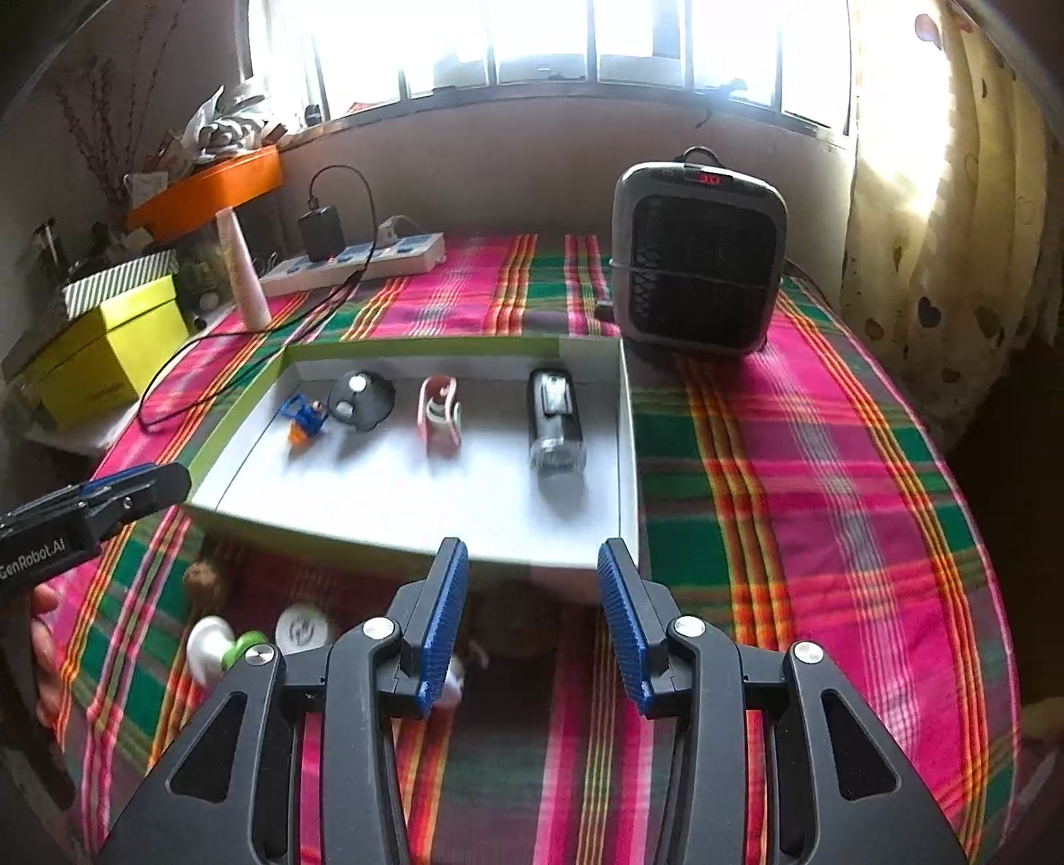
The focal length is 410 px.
### If a sideways scanning beam hits the black cylinder located at (556, 423) after the brown walnut located at (203, 577), is it travelling toward the left or right?
Right

### From the camera's view, the black cylinder located at (556, 423) is on which side of the brown walnut located at (203, 577): right or left?
Right

### If pixel size alone were used to judge real size, would that method overestimate or underestimate the grey space heater located at (699, 260) relative to the brown walnut located at (203, 577)?
Underestimate

### Which side of the grey space heater located at (699, 260) would I tap, left or right as seen in the image, to move it farther from the pink clip located at (439, 411)?
Left

### Which direction, left or right as seen in the image, should the grey space heater located at (699, 260) be nudged to get it closer to the pink clip located at (439, 411)?
Left

